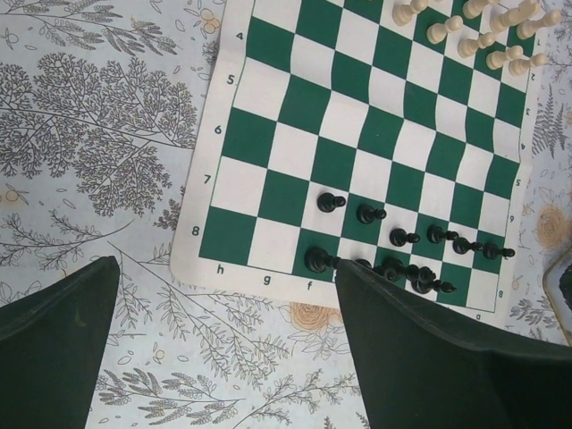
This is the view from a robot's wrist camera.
(1) distance from fingertips to the black pawn located at (328, 201)? Measure in millimeters.
Solution: ~171mm.
(2) In 3D, how far are the fingertips from the chessboard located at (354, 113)? Measure in millimeters.
Solution: ~217mm.
